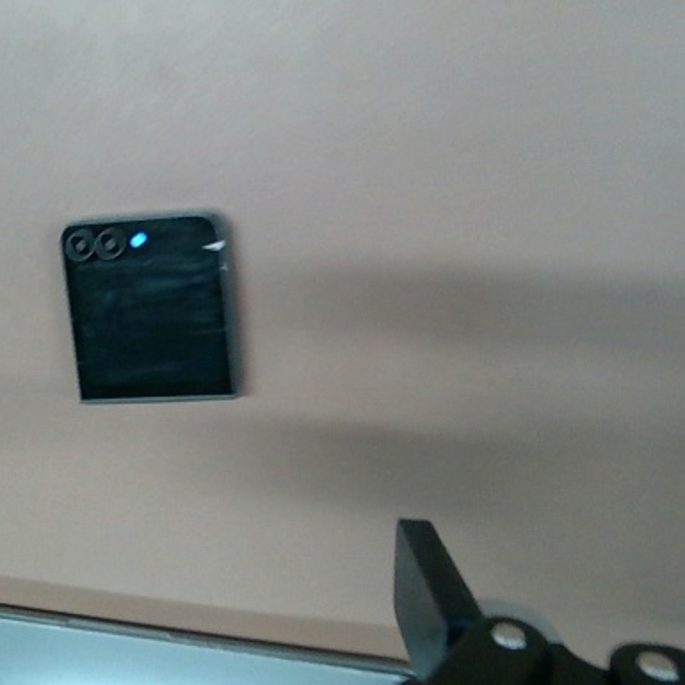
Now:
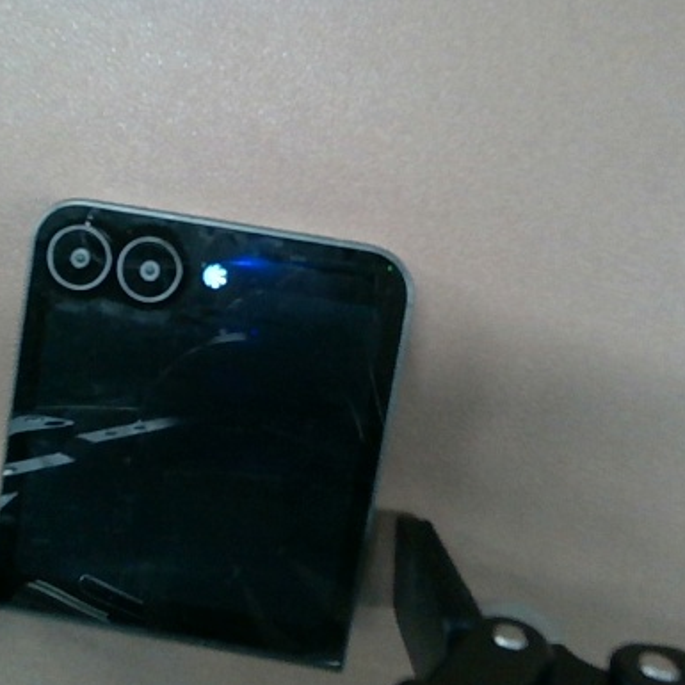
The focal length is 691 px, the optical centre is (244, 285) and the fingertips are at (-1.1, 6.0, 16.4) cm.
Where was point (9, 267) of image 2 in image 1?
[53, 257]
